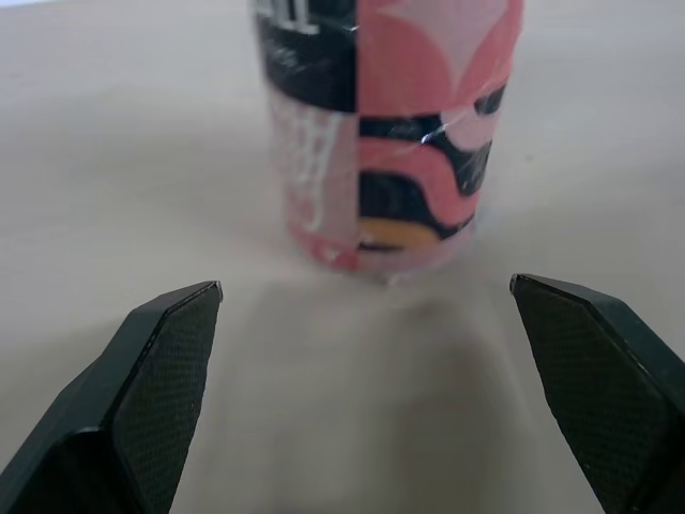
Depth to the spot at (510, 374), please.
The depth at the spot at (510, 374) is 106 mm.

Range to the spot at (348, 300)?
The distance from the camera to the spot at (348, 300) is 125 mm.

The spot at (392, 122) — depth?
The depth of the spot at (392, 122) is 91 mm.

